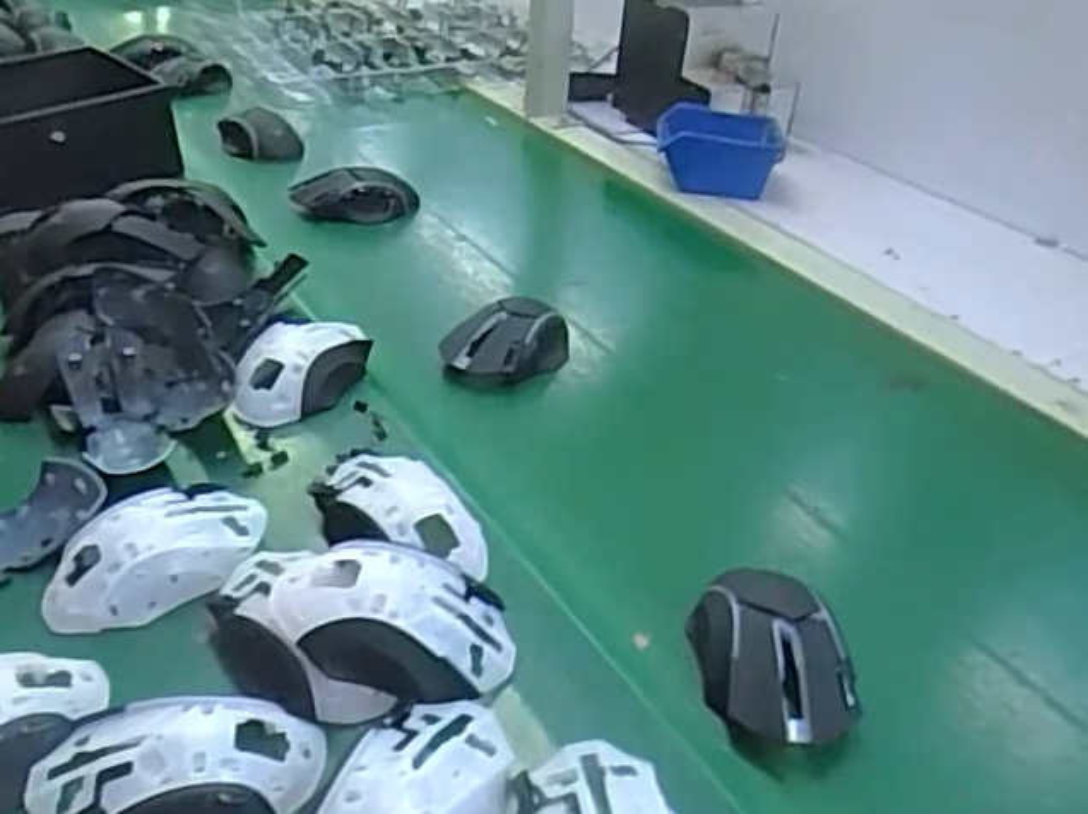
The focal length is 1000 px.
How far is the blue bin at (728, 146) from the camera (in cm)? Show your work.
Edges: (657, 144), (785, 144)
Physical size ≈ 13.2 cm
Size in pixels = 785 - 657 = 128 px
Depth = focal length · physical size / size in pixels = 1000 · 13.2 / 128 = 103.1 cm
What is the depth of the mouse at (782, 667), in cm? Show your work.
Edges: (772, 570), (772, 743)
Physical size ≈ 8.6 cm
Size in pixels = 743 - 570 = 173 px
Depth = focal length · physical size / size in pixels = 1000 · 8.6 / 173 = 49.7 cm
